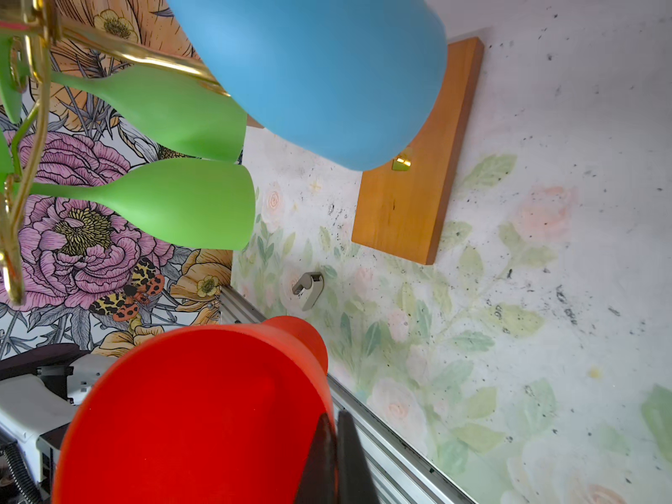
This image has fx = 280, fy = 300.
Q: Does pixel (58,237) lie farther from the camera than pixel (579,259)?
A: yes
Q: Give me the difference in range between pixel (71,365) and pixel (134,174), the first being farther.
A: roughly 0.180 metres
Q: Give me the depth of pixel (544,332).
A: roughly 0.247 metres
